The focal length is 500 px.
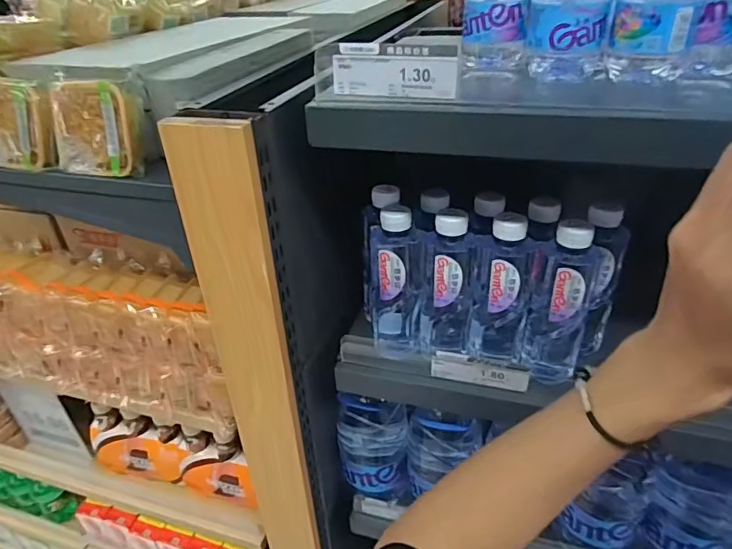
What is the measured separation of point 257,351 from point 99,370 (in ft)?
0.890

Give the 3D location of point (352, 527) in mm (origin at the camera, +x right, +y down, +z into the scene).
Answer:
(-21, 378, 749)

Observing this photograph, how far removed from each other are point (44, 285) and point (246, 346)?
30.1cm

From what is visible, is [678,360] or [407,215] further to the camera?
[407,215]

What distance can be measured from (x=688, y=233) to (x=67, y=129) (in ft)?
1.798

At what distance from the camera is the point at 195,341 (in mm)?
559

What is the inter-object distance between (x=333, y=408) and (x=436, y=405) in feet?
0.484

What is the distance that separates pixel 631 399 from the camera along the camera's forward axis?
11.31 inches

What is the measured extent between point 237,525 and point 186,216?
0.614 metres

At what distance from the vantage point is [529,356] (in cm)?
55.0

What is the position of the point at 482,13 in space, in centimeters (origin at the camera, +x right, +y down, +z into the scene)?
(11.4, -25.7, 49.1)

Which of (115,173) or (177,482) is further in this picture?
(177,482)

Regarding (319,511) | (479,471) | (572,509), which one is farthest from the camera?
(319,511)

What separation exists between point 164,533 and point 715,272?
104.8 cm

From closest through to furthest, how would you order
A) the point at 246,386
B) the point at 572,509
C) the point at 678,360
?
the point at 678,360, the point at 246,386, the point at 572,509

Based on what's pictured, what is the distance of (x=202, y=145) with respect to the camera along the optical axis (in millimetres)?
413

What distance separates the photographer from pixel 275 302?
1.630 ft

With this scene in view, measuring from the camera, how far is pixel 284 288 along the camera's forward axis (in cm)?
51.3

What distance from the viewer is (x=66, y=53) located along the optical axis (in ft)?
1.944

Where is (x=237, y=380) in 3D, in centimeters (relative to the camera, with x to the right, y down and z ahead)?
(-14.8, 12.2, 56.9)

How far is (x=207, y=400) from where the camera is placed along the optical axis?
61.5 cm

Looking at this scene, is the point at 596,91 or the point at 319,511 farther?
the point at 319,511

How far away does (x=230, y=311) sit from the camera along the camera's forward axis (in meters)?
0.511
